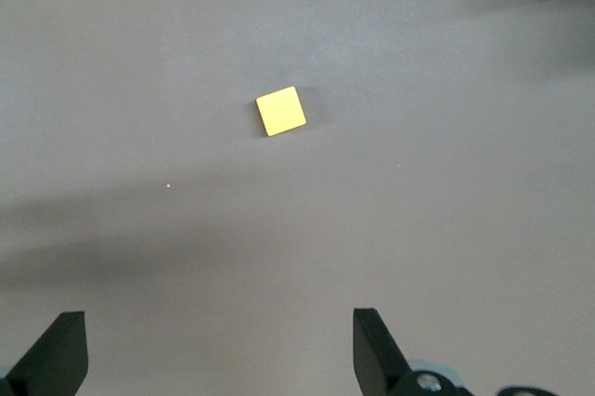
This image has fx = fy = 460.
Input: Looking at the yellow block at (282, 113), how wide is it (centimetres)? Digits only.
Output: 4.8
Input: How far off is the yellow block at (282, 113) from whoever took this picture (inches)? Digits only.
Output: 21.9
